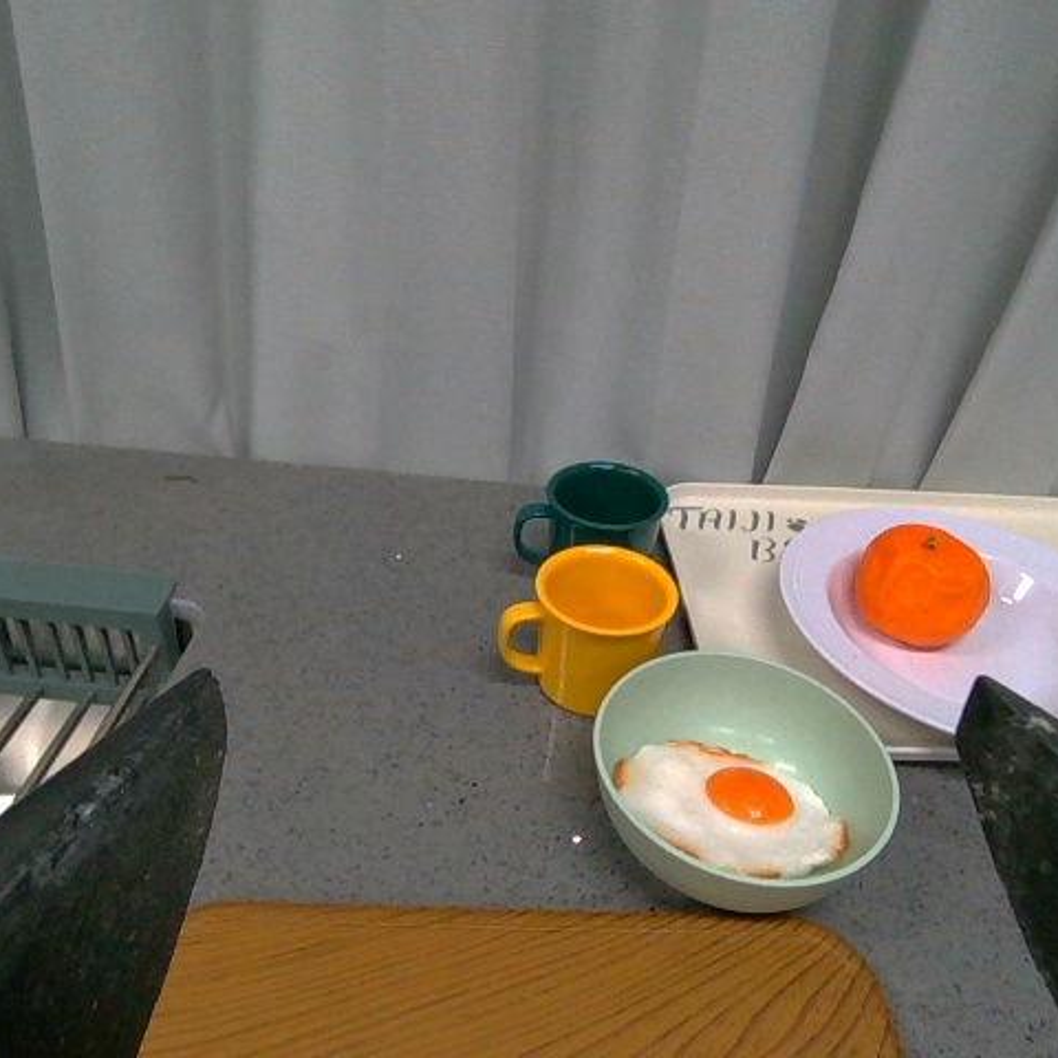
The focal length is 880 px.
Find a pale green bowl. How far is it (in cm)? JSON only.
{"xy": [741, 704], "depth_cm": 44.6}
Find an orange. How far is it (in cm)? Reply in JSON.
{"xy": [924, 583], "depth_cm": 51.5}
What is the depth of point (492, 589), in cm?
58.2
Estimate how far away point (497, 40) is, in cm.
52.4
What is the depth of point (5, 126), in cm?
59.6
